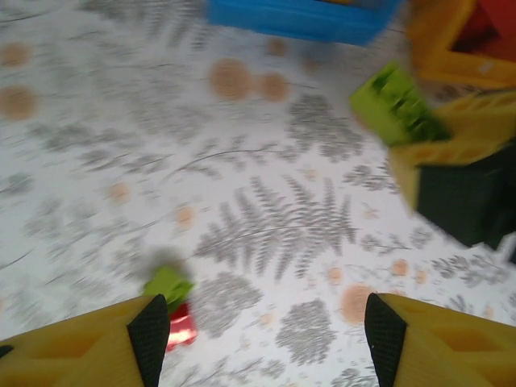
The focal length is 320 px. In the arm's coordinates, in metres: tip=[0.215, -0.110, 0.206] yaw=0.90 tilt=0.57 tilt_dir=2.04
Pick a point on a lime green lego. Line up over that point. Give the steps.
Lime green lego: pixel (388, 104)
Spot straight below the gripper: (210, 245)
Gap right in the image ≈ 0.095 m
Gap up in the image ≈ 0.092 m
Image right, in the arm's axes = (cos(yaw), sin(yaw)) = (cos(0.90), sin(0.90)) = (0.622, 0.783)
Image up, in the arm's axes = (-sin(yaw), cos(yaw)) = (-0.783, 0.622)
Move = gap right × image right + gap up × image up = 0.095 × (0.622, 0.783) + 0.092 × (-0.783, 0.622) = (-0.013, 0.132) m
Target = tip + move = (0.215, -0.110) + (-0.013, 0.132) = (0.202, 0.022) m
Length of the move = √((-0.013)² + 0.132²) = 0.133 m
Lined up already (within 0.02 m)? 0.133 ≥ 0.02, so no
